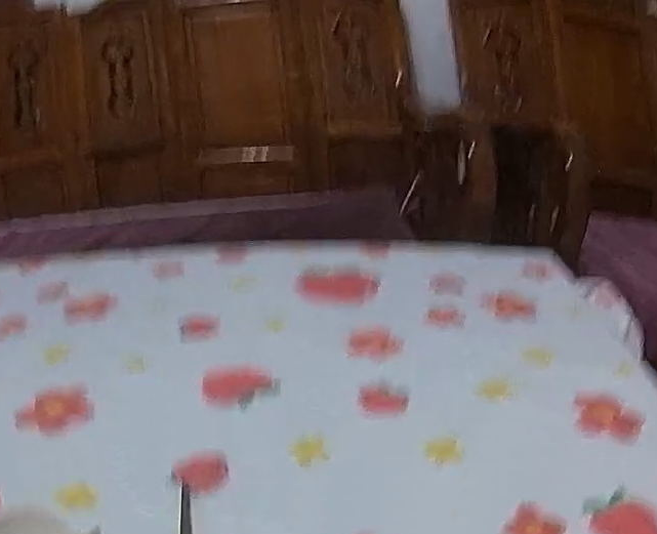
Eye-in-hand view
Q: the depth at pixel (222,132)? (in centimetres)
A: 128
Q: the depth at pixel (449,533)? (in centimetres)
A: 30
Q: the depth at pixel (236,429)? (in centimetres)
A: 37
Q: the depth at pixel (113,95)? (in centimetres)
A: 127
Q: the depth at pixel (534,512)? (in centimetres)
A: 31
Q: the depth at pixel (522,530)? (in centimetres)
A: 30
